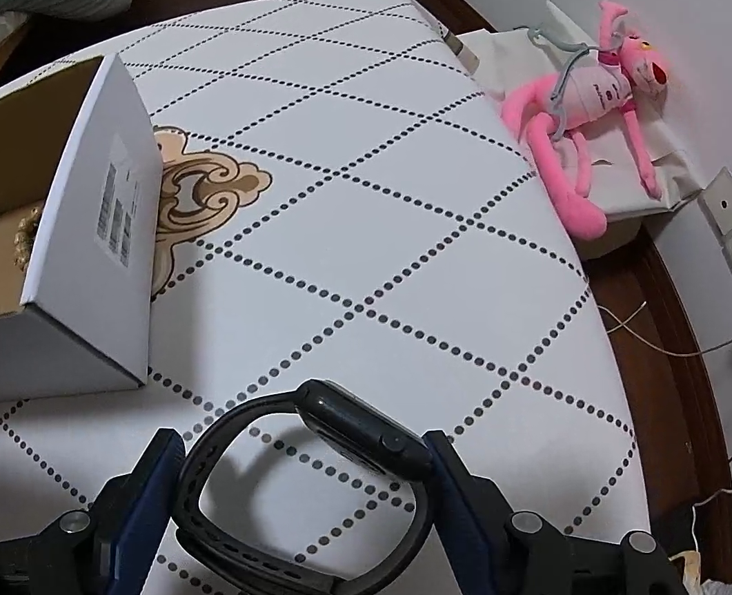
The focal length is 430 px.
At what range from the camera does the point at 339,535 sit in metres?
0.12

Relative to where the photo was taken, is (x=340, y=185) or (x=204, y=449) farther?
(x=340, y=185)

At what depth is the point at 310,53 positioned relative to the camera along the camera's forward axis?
23.4cm

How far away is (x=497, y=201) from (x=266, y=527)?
0.16 m

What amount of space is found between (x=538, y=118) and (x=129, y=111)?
22.71 inches

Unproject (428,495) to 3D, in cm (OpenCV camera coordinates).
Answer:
(1.6, 4.7, 9.4)

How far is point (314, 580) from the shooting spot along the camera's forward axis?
82 millimetres

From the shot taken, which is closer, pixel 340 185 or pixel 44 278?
pixel 44 278

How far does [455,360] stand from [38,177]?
215 mm

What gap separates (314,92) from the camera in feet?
0.70

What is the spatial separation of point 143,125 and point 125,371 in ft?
0.36

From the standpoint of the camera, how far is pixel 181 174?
18.5cm

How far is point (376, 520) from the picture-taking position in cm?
12.3

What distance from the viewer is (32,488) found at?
11.5 cm

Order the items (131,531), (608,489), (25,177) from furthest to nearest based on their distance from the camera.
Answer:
(25,177) → (608,489) → (131,531)

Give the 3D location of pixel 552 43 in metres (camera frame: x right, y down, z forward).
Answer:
(0.341, -0.442, 0.597)

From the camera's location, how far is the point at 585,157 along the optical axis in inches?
21.55

